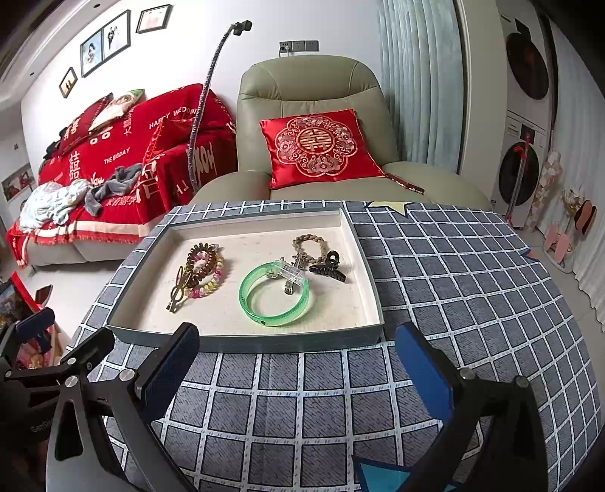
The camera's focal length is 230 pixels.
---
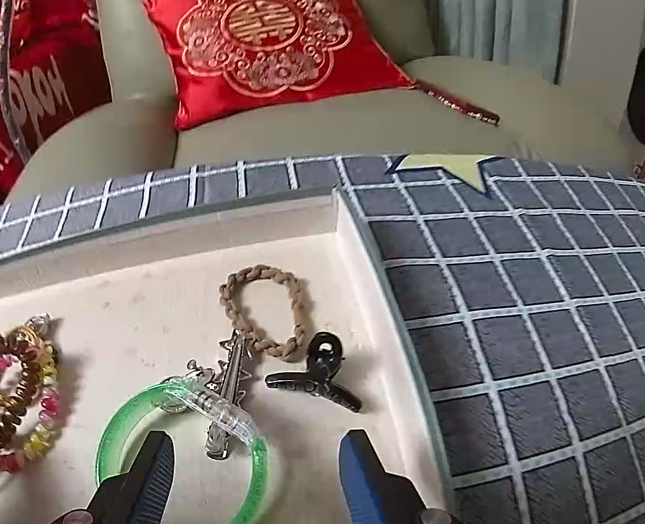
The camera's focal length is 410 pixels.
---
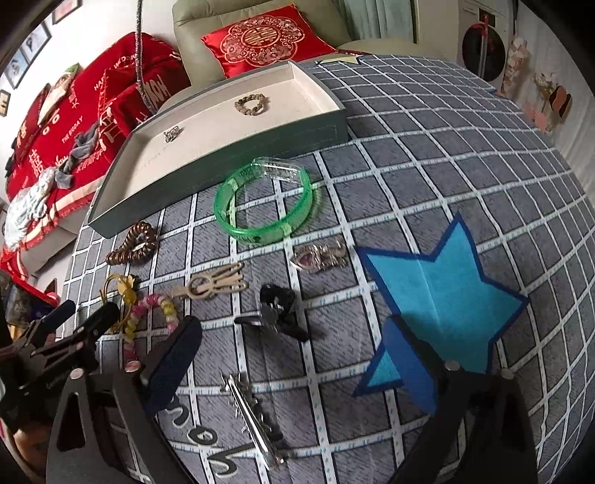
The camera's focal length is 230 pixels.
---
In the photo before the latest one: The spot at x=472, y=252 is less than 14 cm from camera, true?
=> no
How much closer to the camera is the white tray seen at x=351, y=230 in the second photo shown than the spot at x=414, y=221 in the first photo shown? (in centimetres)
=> 14.0 cm
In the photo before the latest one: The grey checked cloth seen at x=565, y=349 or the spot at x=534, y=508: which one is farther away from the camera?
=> the grey checked cloth seen at x=565, y=349
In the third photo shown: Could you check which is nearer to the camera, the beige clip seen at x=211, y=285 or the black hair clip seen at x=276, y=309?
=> the black hair clip
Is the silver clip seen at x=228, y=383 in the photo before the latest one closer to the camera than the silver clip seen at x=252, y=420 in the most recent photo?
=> no
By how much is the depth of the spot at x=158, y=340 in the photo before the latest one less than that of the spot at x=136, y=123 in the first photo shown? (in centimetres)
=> 91.0 cm
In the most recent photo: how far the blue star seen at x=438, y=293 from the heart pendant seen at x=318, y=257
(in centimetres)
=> 7.8 cm
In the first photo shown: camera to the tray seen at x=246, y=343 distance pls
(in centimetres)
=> 18.8 cm
